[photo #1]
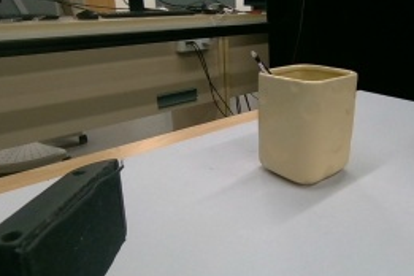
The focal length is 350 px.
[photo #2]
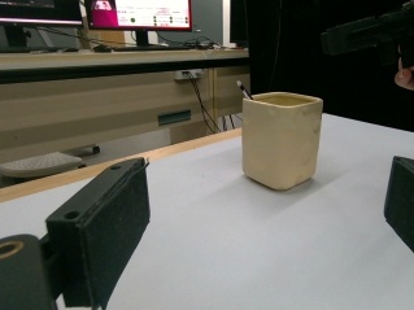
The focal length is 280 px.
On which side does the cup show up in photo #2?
right
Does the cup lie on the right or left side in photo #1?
right
